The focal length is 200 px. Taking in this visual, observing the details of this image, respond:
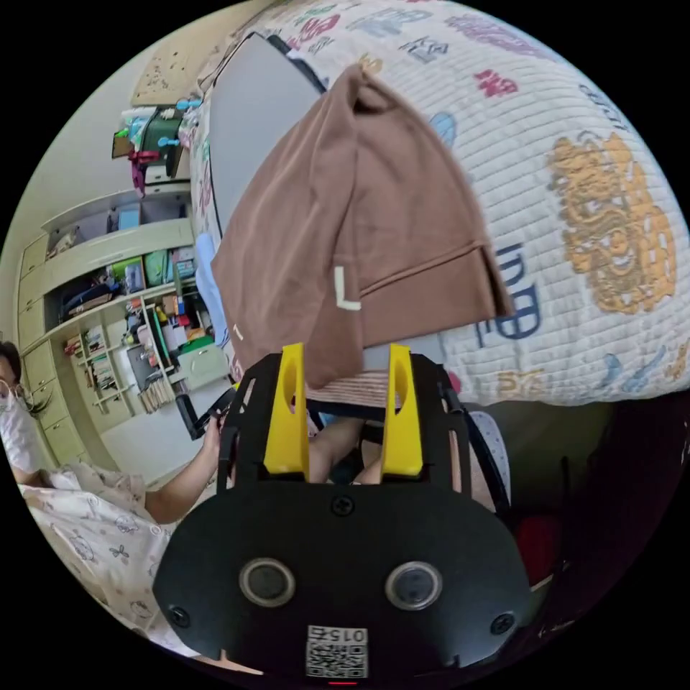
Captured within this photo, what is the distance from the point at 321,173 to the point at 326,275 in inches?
7.66

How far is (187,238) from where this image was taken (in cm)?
238.7

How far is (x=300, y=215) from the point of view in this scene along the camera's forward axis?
1.062ft

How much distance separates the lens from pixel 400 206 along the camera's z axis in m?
0.23

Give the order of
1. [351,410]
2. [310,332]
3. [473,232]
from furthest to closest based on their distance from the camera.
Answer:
[351,410], [310,332], [473,232]

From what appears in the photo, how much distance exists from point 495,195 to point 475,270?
0.11 meters

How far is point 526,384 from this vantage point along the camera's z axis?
0.720 feet

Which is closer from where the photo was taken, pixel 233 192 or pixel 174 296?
pixel 233 192

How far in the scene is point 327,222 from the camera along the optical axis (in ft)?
1.01

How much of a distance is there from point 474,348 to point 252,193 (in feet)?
1.95

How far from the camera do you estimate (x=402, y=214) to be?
23.8cm

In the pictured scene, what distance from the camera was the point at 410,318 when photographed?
0.29 m

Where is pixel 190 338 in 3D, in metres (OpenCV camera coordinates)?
(-2.596, -0.242, 2.812)

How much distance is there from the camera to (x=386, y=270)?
0.929ft

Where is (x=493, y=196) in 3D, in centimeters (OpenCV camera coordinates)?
(18.3, -19.4, 16.6)

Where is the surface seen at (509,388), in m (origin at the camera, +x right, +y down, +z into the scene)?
(0.247, 0.054, 0.243)

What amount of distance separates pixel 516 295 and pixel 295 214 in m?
0.39

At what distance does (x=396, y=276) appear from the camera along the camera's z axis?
27.6 cm

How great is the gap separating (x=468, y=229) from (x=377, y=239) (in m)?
0.13

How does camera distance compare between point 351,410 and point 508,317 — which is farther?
point 351,410

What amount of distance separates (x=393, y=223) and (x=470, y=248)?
112 millimetres

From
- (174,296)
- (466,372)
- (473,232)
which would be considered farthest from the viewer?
(174,296)

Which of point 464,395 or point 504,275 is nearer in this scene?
point 504,275
